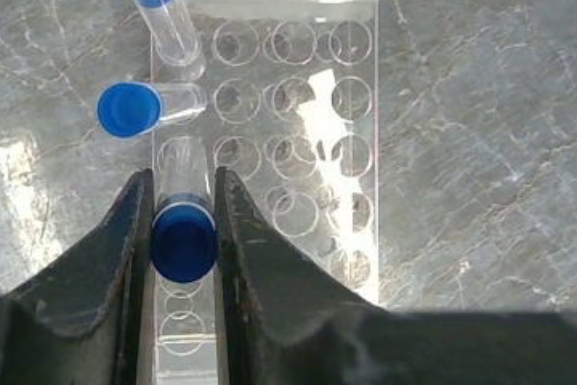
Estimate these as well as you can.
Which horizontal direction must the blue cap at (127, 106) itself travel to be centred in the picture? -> right
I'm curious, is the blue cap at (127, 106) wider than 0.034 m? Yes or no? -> no
